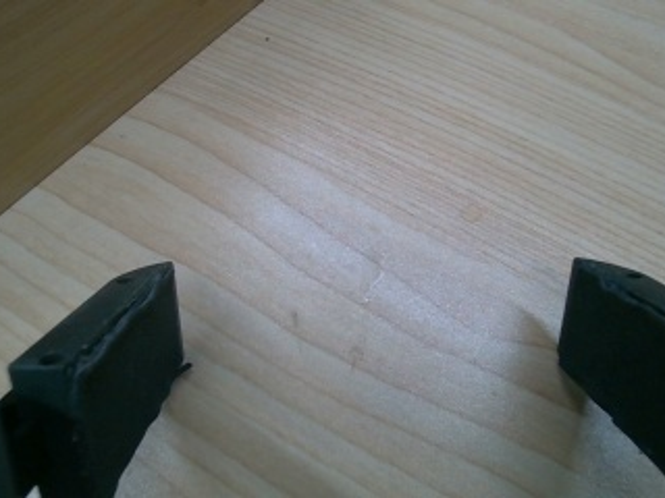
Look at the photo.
As the crow flies, the surface at (341, 196) to the box wall seen at (15, 104) is 82 millimeters.
As the crow flies, the surface at (283, 28) to the surface at (485, 181) is 87 millimeters.
As the crow flies, the surface at (549, 411) to the surface at (628, 301) is 36 millimeters.
